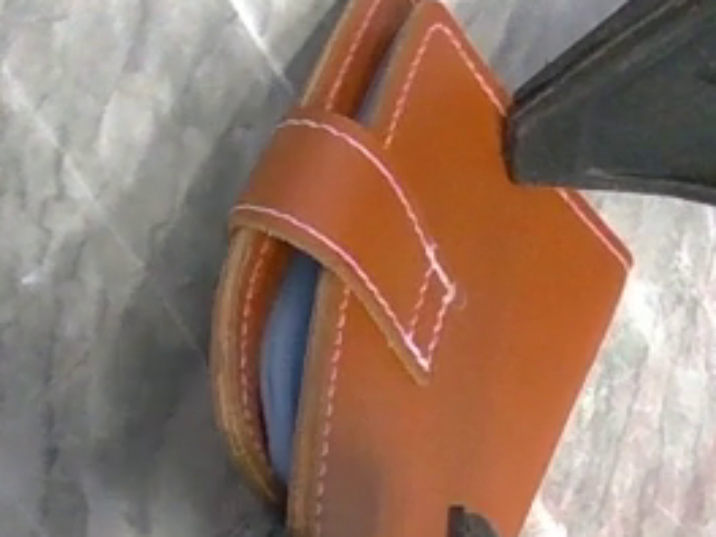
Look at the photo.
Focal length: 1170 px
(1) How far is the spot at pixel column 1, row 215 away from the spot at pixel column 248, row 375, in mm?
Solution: around 39 mm
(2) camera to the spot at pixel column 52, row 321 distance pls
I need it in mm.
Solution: around 164 mm
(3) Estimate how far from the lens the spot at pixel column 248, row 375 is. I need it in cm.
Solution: around 17 cm
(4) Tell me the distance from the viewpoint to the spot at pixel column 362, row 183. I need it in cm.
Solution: around 17 cm
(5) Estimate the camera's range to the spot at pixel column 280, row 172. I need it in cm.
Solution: around 17 cm
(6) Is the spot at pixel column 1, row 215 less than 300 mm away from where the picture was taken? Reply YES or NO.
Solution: YES
